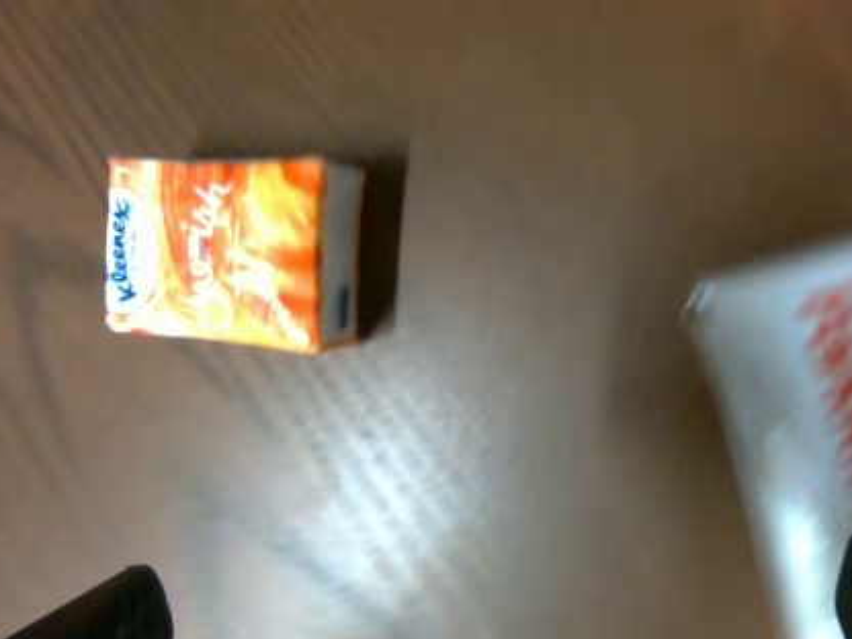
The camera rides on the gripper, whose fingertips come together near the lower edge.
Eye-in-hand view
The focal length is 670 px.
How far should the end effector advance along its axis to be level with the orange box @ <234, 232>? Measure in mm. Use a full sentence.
Counting only the direction the gripper points, the orange box @ <234, 232> is ahead of the jaw tips by 105 mm.
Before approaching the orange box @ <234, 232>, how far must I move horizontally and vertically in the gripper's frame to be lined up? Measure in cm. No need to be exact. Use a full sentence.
To line the gripper up with the orange box @ <234, 232> in its own frame, it should move 7 cm to the left and 3 cm up.
